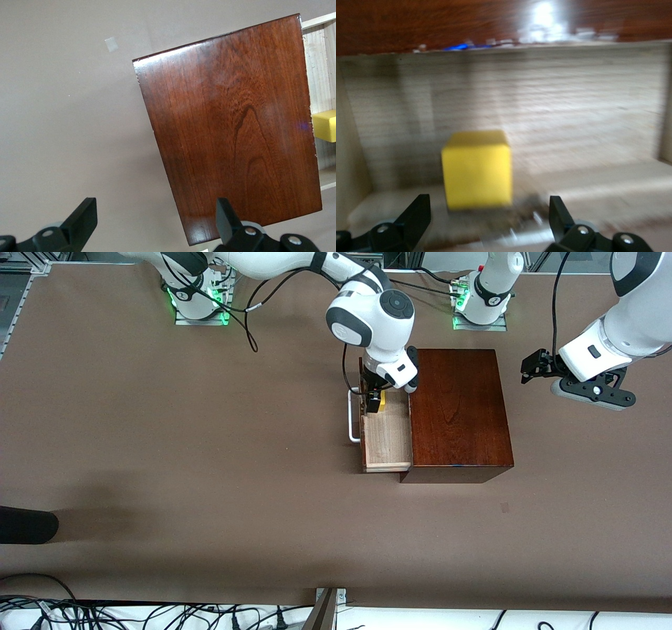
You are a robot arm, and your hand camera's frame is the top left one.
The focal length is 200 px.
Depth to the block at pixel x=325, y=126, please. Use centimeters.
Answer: Approximately 39.3 cm
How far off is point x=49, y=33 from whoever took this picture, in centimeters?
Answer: Approximately 47.7 cm
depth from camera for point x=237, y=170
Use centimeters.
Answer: Approximately 34.5 cm
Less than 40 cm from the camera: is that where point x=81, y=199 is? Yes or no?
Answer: No
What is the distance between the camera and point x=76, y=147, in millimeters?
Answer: Approximately 538 mm
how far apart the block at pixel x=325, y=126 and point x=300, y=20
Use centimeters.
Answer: Approximately 21.3 cm
